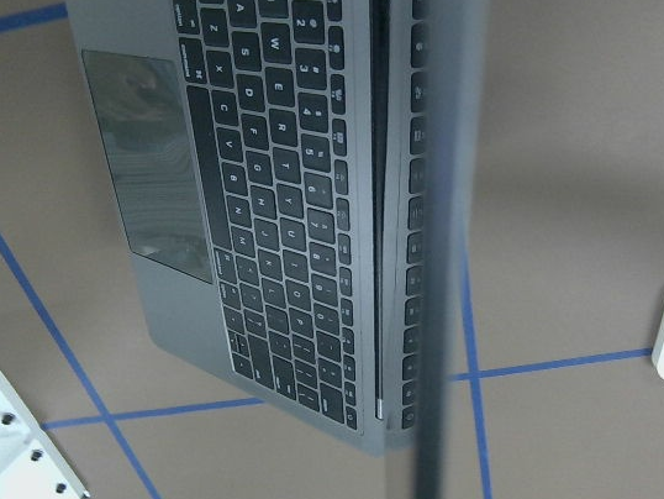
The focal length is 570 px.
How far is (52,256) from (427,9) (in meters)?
0.419

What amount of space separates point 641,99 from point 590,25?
0.232 ft

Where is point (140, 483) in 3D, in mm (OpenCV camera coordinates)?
(-230, 281, 696)

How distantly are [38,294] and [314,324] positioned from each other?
34.0 cm

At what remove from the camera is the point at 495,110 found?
0.427 m

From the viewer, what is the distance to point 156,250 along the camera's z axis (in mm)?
397

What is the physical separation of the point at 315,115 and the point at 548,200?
265mm

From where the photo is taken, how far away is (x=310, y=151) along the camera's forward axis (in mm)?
280

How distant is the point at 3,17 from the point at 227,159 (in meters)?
0.240

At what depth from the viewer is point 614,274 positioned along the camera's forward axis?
495 millimetres

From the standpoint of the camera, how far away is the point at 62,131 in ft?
1.507

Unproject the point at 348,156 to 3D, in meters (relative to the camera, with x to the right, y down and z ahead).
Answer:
(0.008, -0.044, 0.270)

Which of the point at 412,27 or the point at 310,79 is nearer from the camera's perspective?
the point at 412,27

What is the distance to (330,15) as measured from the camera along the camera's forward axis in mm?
246

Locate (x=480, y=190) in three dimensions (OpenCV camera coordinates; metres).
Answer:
(0.121, -0.048, 0.461)

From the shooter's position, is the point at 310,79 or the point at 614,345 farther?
the point at 614,345

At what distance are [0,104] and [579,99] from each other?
0.440 m

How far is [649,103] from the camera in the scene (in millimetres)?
415

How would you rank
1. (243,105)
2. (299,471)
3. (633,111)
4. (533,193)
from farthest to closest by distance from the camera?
(299,471), (533,193), (633,111), (243,105)

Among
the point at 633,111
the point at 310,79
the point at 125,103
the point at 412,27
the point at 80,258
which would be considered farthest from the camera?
the point at 80,258

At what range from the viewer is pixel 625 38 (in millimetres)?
394

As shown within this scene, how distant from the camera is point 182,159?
330 millimetres

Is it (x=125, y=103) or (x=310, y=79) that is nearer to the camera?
(x=310, y=79)
